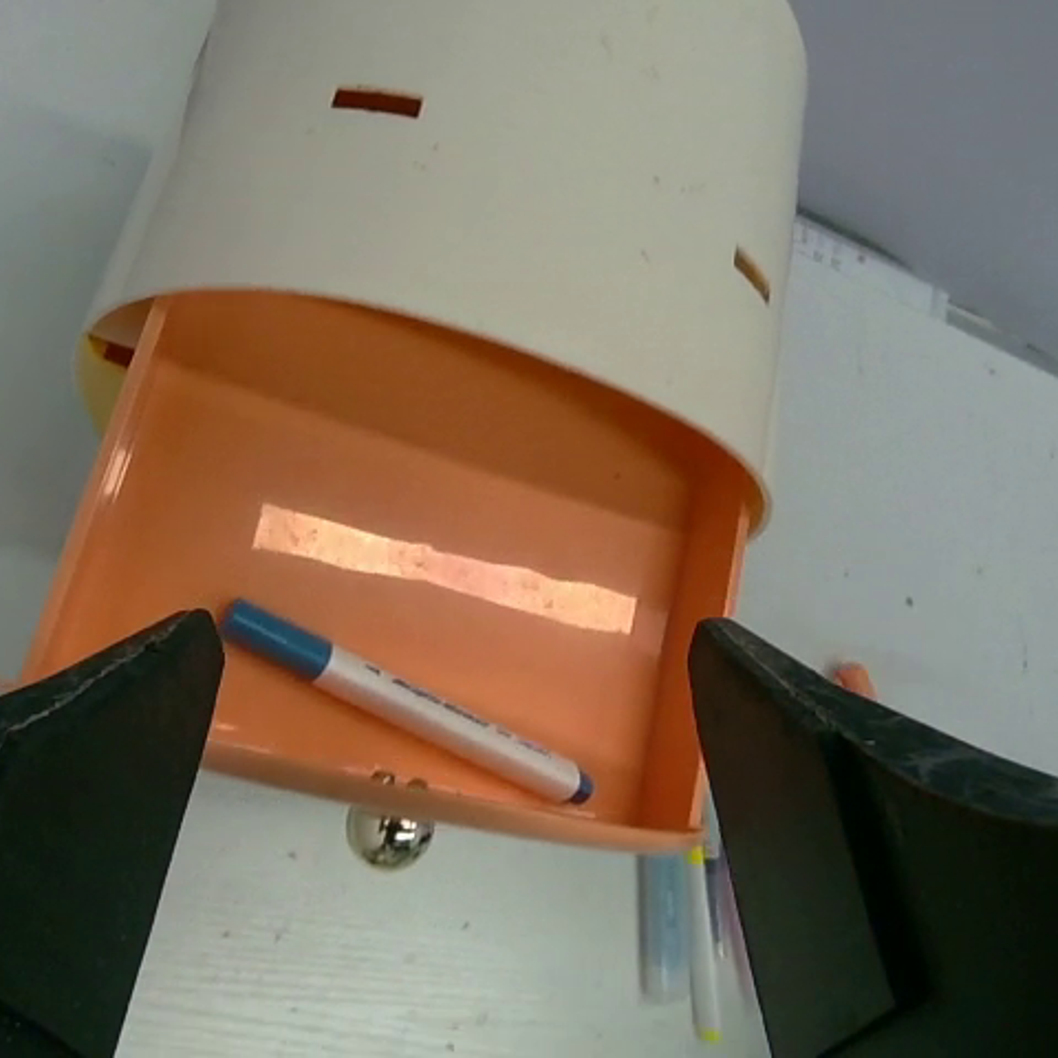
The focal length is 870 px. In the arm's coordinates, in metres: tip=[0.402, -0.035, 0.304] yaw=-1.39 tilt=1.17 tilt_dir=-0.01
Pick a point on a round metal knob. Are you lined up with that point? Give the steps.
Round metal knob: at (389, 843)
Going straight down, the gripper lands at: (315, 678)
Error right in the picture ≈ 0.016 m
Error up in the picture ≈ -0.042 m
Picture right, in the arm's axes = (cos(yaw), sin(yaw)) = (cos(-1.39), sin(-1.39)) = (0.180, -0.984)
Picture up, in the arm's axes = (-sin(yaw), cos(yaw)) = (0.984, 0.180)
Move = error right × picture right + error up × picture up = 0.016 × (0.180, -0.984) + (-0.042) × (0.984, 0.180) = (-0.038, -0.023) m
New position = tip + move = (0.402, -0.035) + (-0.038, -0.023) = (0.364, -0.058) m
Length of the move = √((-0.038)² + (-0.023)²) = 0.044 m
Lined up (within 0.02 m)? 0.044 ≥ 0.02, so no
